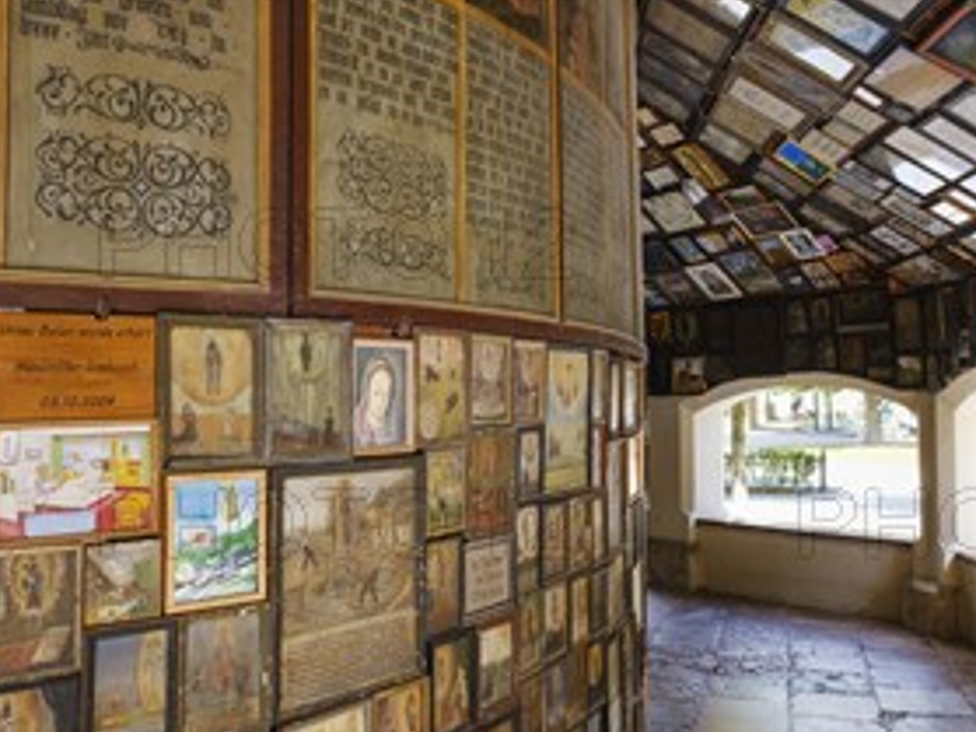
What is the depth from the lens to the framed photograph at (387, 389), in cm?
342.8
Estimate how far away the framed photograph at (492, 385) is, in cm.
395.7
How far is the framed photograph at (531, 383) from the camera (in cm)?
422.3
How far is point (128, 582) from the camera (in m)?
2.774
